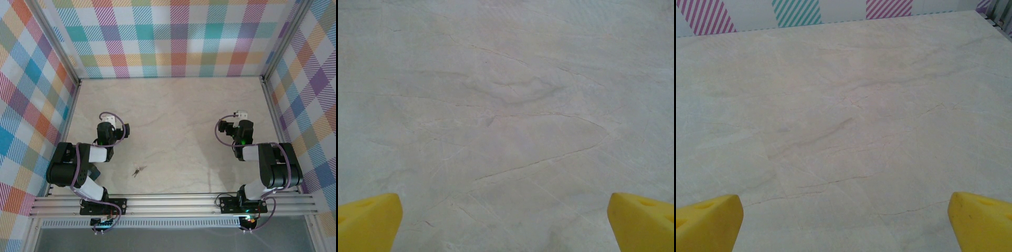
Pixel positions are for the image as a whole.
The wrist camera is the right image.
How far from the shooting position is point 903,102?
0.236 meters

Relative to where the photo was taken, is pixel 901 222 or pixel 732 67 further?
pixel 732 67

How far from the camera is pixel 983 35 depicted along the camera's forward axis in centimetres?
31.9

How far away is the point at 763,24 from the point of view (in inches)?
15.87

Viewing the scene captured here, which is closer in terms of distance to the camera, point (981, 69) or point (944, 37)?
point (981, 69)

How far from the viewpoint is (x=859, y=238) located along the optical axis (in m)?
0.148

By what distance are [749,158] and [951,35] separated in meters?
0.341

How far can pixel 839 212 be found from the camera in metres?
0.161

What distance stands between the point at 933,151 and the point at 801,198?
0.414 feet

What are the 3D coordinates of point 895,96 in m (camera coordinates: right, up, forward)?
(0.063, 0.035, 0.242)

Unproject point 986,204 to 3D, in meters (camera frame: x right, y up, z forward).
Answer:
(0.054, -0.029, 0.076)

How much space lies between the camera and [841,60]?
300mm

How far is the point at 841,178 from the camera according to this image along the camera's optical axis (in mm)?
180

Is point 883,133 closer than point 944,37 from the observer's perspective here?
Yes

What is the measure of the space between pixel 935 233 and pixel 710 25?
1.615 feet

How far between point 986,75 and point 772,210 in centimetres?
28.5

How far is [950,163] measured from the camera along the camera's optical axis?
0.597ft

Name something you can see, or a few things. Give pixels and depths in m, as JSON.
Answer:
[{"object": "striped wall strip", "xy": [796, 11], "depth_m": 0.388}]
